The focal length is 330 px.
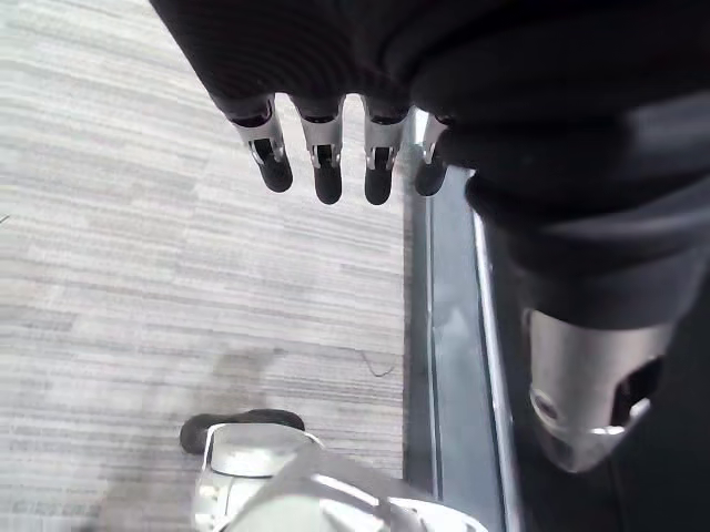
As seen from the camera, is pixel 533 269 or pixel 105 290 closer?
pixel 533 269

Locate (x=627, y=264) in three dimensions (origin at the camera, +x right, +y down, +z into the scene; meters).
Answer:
(0.046, -0.002, 0.060)

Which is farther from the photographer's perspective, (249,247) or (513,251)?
(249,247)

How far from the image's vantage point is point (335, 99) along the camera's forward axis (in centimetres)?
10.4

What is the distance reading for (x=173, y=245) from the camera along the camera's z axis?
26.15 inches

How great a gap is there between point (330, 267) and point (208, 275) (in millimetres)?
245

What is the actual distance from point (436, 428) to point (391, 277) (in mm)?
345

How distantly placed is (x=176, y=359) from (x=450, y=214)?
0.598 metres

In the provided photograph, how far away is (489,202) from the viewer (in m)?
0.071

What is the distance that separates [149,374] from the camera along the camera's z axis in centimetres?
56.4

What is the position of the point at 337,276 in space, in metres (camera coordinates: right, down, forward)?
(-0.062, 0.004, 0.741)

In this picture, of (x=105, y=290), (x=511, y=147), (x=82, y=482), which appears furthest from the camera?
(x=105, y=290)

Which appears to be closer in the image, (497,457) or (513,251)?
(513,251)

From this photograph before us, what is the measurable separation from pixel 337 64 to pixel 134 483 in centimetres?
65.1

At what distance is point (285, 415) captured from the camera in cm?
47.1

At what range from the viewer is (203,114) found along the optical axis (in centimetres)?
81.9

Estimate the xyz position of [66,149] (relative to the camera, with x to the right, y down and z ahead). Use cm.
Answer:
(-60.7, -25.3, 68.1)

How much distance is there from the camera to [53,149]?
0.672m

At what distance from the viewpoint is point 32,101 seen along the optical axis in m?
0.699

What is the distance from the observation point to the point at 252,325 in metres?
0.645

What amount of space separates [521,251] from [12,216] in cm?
85.6

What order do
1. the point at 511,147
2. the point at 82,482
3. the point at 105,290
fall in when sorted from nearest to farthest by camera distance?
the point at 511,147
the point at 82,482
the point at 105,290

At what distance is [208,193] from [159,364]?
1.204ft
